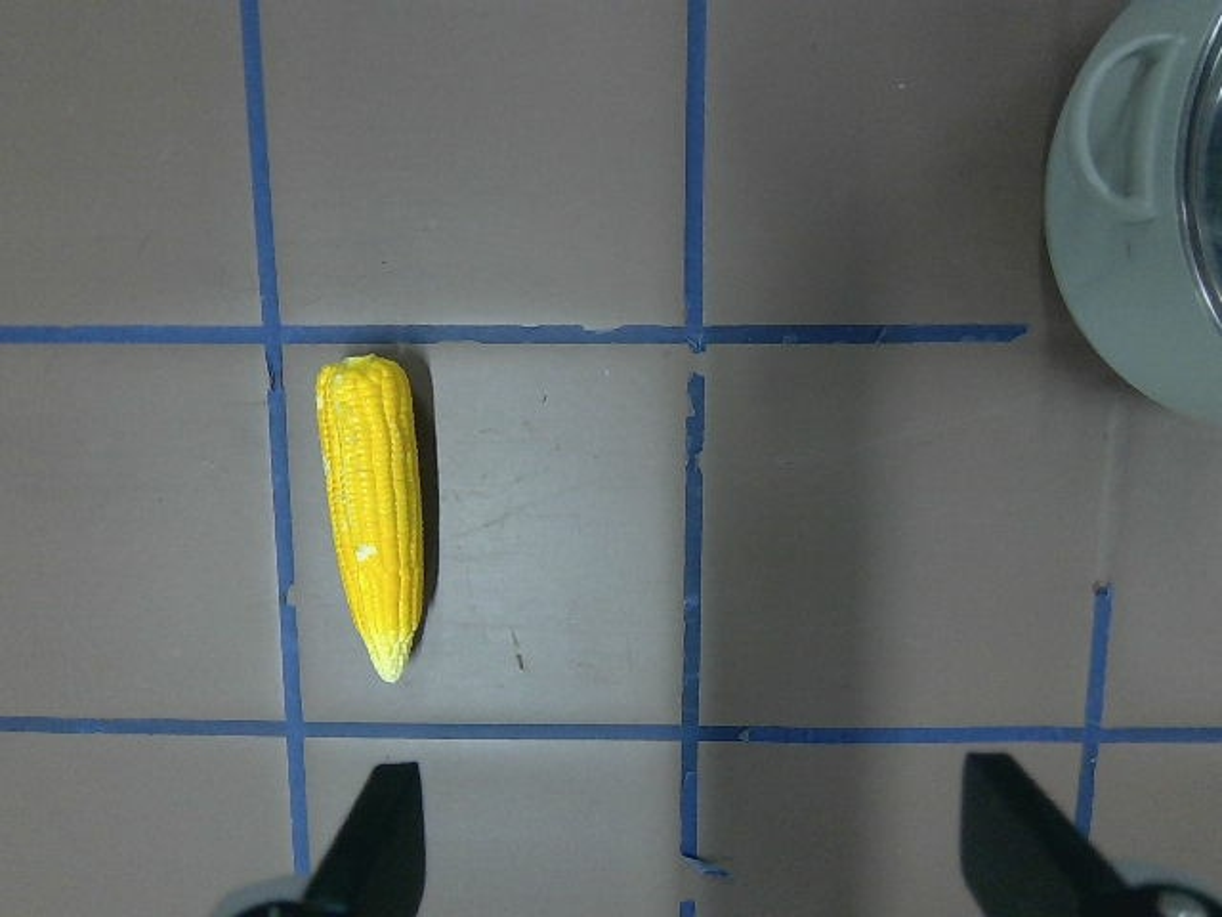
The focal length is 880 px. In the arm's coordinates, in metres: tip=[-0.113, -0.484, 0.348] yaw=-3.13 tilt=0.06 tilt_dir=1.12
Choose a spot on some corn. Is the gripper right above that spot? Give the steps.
Corn: pixel (367, 428)
Going straight down, the gripper lands at: (653, 468)
Error right in the image: about -0.151 m
Error up in the image: about 0.027 m
Image right, in the arm's axes = (cos(yaw), sin(yaw)) = (cos(-3.13), sin(-3.13)) = (-1.000, -0.012)
Image up, in the arm's axes = (-sin(yaw), cos(yaw)) = (0.012, -1.000)
Move = error right * image right + error up * image up = -0.151 * (-1.000, -0.012) + 0.027 * (0.012, -1.000) = (0.151, -0.025) m
New position = tip + move = (-0.113, -0.484) + (0.151, -0.025) = (0.038, -0.509) m
Length of the move = sqrt(0.151^2 + (-0.025)^2) = 0.153 m
Lined up (within 0.02 m)? 0.153 >= 0.02, so no
